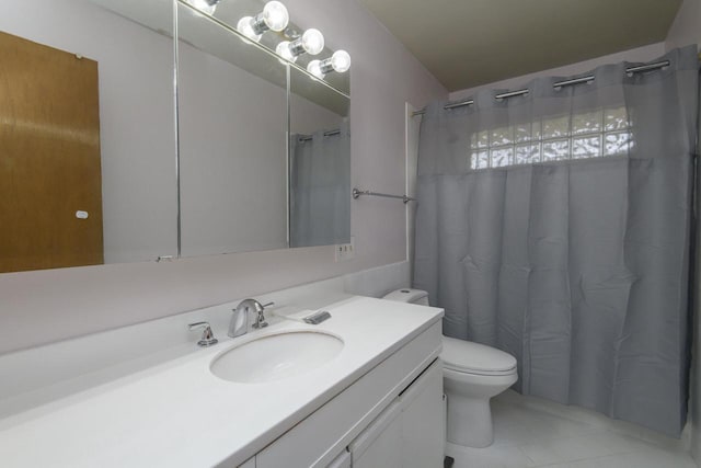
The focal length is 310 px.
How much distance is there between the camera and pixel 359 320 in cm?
111

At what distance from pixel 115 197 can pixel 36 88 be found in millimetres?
261

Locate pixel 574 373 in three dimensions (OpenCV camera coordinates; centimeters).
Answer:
(120, 75, 165)

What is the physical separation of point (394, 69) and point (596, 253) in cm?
153

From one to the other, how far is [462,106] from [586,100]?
65 centimetres

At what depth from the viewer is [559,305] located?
1.65 m

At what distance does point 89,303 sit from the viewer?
750 millimetres

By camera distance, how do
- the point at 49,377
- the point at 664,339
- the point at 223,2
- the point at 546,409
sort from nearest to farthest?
the point at 49,377
the point at 223,2
the point at 664,339
the point at 546,409

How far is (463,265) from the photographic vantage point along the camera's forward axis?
6.48 ft

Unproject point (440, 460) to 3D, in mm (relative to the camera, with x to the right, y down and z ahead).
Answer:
(368, 925, 1252)

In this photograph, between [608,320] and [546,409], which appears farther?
[546,409]

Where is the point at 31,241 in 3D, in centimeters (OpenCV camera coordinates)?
(-68, 2, 65)

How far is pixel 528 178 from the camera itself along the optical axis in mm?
1721

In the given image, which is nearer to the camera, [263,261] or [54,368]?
[54,368]

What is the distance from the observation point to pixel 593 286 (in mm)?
1576

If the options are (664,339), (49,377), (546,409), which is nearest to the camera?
(49,377)

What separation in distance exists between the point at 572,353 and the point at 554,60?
1.93 m

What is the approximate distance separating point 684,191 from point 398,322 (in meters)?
1.44

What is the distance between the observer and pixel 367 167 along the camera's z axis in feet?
5.58

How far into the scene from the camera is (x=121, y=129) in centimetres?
78

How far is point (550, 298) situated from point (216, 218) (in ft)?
5.63

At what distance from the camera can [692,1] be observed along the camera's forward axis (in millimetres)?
1447
